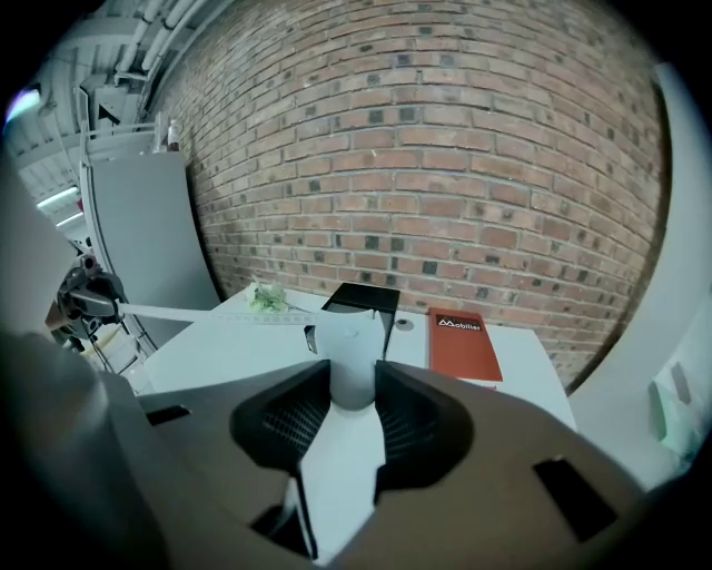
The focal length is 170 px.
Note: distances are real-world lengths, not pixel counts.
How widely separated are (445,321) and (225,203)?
3.362 ft

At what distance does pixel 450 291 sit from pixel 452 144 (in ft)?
1.33

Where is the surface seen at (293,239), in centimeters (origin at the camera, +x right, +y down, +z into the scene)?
(-24.1, -15.2, 59.6)

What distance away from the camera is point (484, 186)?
32.9 centimetres

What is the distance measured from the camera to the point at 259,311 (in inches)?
22.66

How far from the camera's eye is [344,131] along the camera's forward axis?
0.38 metres

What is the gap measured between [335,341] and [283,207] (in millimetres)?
586

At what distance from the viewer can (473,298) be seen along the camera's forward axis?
46.4cm

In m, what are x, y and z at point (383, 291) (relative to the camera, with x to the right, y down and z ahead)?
(0.082, 0.034, 0.540)

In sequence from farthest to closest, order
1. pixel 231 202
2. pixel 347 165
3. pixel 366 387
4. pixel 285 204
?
1. pixel 231 202
2. pixel 285 204
3. pixel 347 165
4. pixel 366 387

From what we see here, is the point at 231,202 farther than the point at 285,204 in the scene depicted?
Yes

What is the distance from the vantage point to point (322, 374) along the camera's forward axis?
9.2cm

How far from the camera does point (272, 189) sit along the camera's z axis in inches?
20.80

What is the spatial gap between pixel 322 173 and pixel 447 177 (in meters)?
0.35

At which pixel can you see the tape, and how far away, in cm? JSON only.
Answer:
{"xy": [211, 315], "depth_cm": 54.0}

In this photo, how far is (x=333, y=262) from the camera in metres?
0.58

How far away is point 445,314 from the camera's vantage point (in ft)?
1.59

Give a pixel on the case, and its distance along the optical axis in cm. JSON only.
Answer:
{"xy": [347, 341], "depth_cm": 11.5}

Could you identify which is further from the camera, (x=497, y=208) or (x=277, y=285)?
(x=277, y=285)
